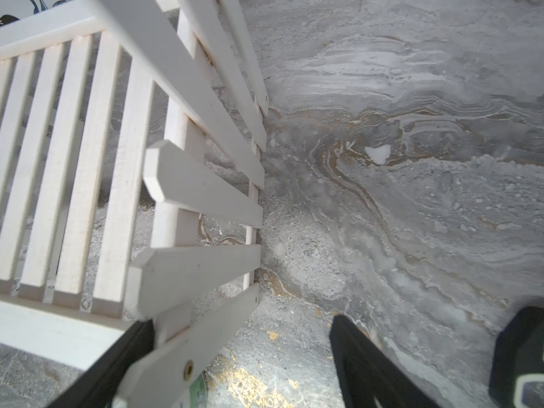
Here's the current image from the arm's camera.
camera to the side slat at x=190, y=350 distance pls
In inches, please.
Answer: about 3.8 inches
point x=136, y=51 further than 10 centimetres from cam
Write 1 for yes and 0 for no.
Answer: 0
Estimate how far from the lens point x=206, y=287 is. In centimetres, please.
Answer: about 11.0 centimetres
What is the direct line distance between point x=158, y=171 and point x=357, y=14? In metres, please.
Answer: about 0.289 metres
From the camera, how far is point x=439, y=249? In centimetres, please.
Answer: about 21.0 centimetres
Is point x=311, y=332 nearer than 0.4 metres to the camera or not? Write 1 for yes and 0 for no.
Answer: 1
